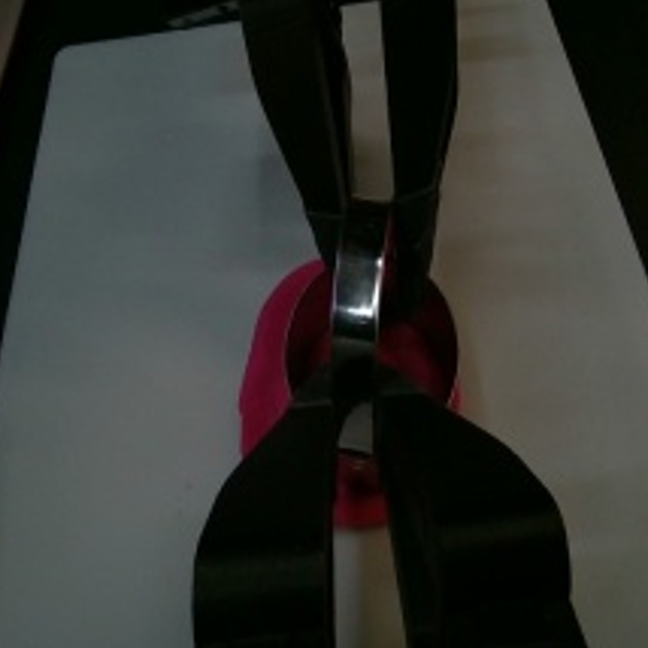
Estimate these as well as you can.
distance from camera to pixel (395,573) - 5.4 inches
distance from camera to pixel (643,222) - 6.7 inches
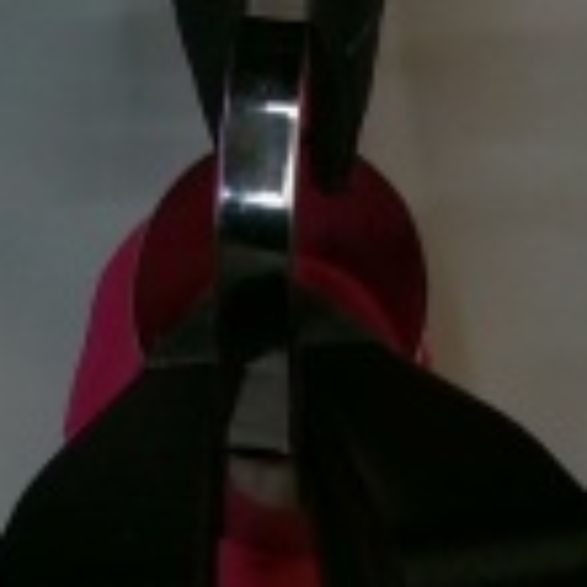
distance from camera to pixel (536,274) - 7.7 inches
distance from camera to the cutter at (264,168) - 4.2 inches
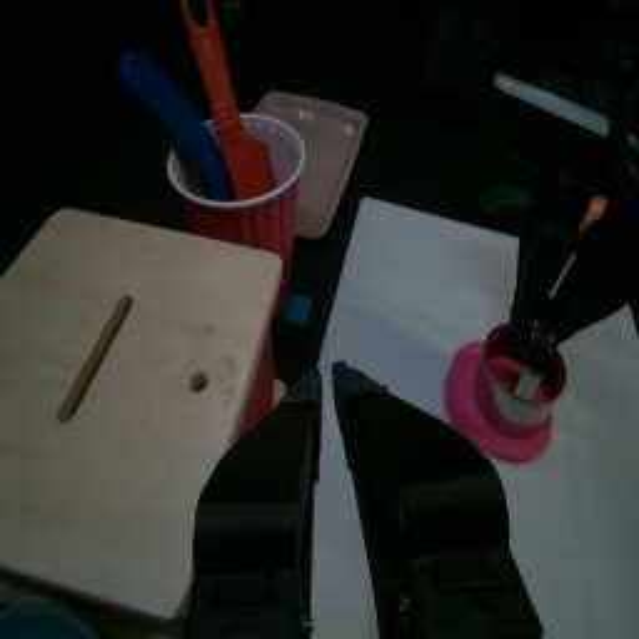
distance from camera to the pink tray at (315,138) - 18.8 inches
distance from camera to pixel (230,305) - 7.8 inches
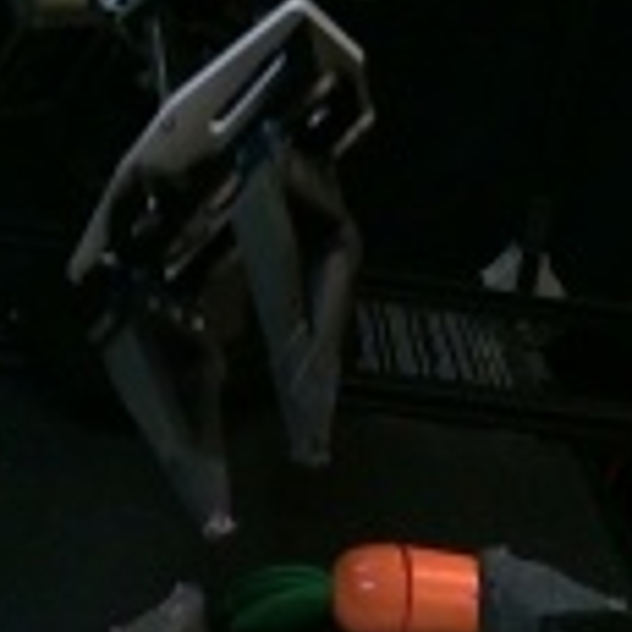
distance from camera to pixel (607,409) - 23.5 inches
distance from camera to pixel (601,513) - 20.5 inches
